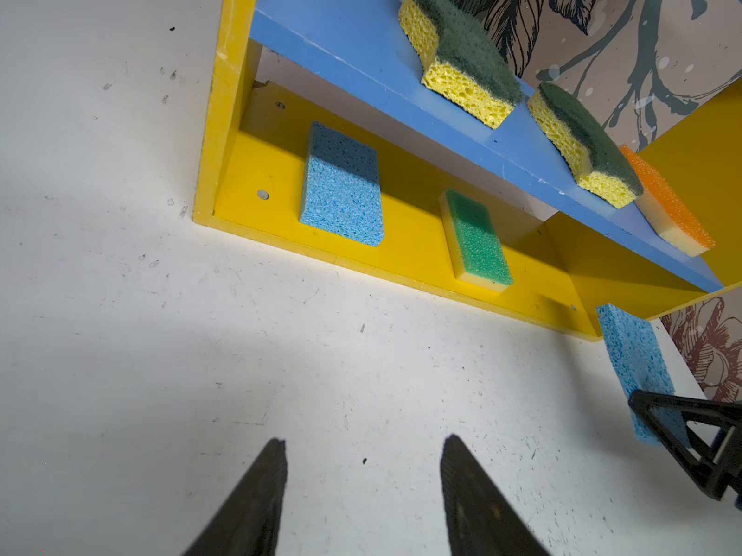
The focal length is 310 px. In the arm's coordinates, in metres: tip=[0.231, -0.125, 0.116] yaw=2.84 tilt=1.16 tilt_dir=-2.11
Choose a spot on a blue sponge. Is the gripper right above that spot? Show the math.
Blue sponge: at (340, 186)
Spot straight below the gripper: (262, 483)
Error right in the image: about 0.026 m
Error up in the image: about 0.214 m
Image right, in the arm's axes = (cos(yaw), sin(yaw)) = (cos(2.84), sin(2.84)) = (-0.955, 0.297)
Image up, in the arm's axes = (-sin(yaw), cos(yaw)) = (-0.297, -0.955)
Move = error right * image right + error up * image up = 0.026 * (-0.955, 0.297) + 0.214 * (-0.297, -0.955) = (-0.088, -0.197) m
New position = tip + move = (0.231, -0.125) + (-0.088, -0.197) = (0.143, -0.322) m
Distance to move = sqrt((-0.088)^2 + (-0.197)^2) = 0.216 m
Lined up (within 0.02 m)? 0.216 >= 0.02, so no
